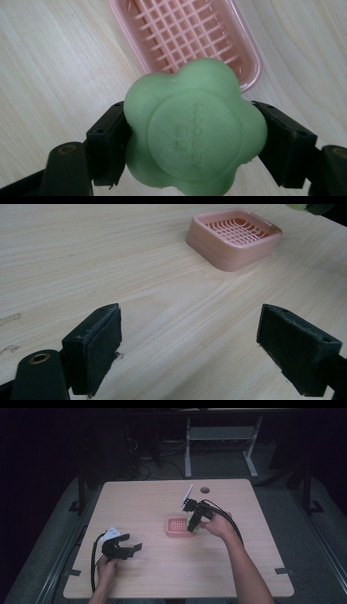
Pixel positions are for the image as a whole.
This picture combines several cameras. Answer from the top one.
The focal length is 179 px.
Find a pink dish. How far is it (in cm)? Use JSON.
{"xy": [197, 40], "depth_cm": 15.4}
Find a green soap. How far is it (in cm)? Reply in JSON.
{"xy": [195, 129], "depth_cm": 6.6}
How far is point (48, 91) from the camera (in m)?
0.17
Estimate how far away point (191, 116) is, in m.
0.07
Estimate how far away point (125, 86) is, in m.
0.17
